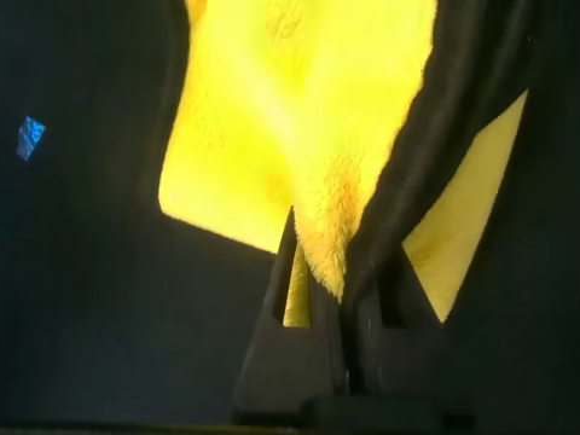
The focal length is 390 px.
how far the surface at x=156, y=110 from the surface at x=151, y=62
26 millimeters

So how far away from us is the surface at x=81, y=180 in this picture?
234 millimeters

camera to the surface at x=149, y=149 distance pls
218 millimeters

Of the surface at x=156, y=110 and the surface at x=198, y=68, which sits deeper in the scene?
the surface at x=156, y=110

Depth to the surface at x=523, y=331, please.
168 millimeters

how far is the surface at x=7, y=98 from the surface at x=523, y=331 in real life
314 millimeters

